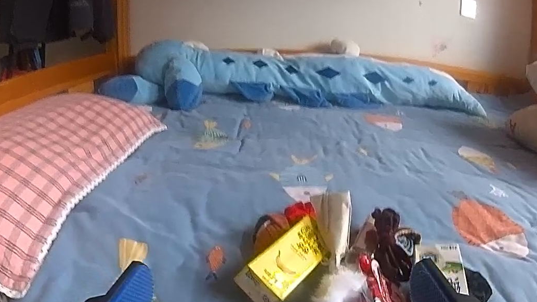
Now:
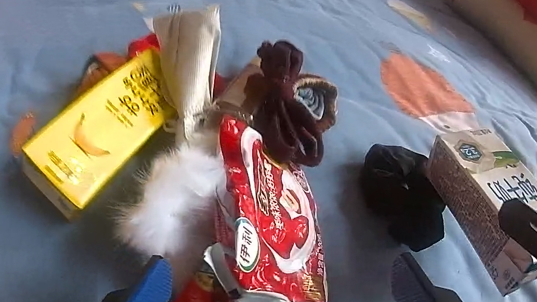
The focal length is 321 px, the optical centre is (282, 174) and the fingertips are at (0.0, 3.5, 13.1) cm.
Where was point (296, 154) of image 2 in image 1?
[397, 275]
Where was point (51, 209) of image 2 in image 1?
out of view
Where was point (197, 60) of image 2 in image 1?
[341, 223]
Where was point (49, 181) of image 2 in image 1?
[264, 284]
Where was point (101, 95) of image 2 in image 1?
[287, 241]
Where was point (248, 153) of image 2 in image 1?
[375, 271]
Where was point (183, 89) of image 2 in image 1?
[333, 240]
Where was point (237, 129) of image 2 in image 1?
[368, 260]
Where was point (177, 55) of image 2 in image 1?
[329, 220]
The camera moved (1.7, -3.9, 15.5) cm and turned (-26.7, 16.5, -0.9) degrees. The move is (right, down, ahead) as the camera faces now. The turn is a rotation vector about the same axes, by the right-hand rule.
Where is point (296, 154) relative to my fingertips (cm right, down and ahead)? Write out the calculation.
In image 1: (397, 275)
Lens distortion: too large to triangulate
Depth by eye ≈ 19.2 cm
Right of the camera = (x - centre x) · depth / focal length = (296 - 282) · 19.2 / 321 = 0.8 cm
Down from the camera = (y - centre y) · depth / focal length = (154 - 174) · 19.2 / 321 = -1.2 cm
From the fingertips = (right, down, depth) - fingertips = (0.8, -1.2, 19.2) - (0.0, 3.5, 13.1) = (0.8, -4.7, 6.1) cm
Between the fingers? no
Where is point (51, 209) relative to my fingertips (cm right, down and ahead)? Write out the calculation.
In image 1: out of view, so can't triangulate
Depth by eye ≈ 16.5 cm
Right of the camera ≈ -14.7 cm
Down from the camera ≈ 2.2 cm
From the fingertips = (right, down, depth) - fingertips = (-14.7, 2.2, 16.5) - (0.0, 3.5, 13.1) = (-14.7, -1.3, 3.4) cm
Between the fingers? no
